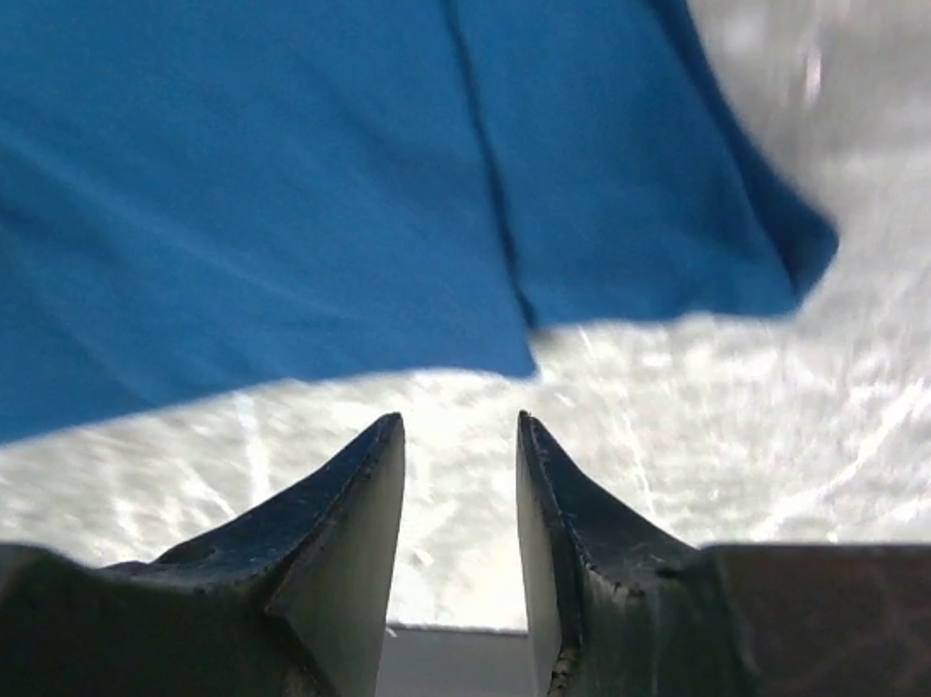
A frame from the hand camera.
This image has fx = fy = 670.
Q1. tcp to the navy cloth at [222, 163] along the approach axis, how far
In millimetres, please.
A1. 79 mm

Q2. Are the gripper and the navy cloth at [222, 163] aligned to within 50 mm?
A2. nope

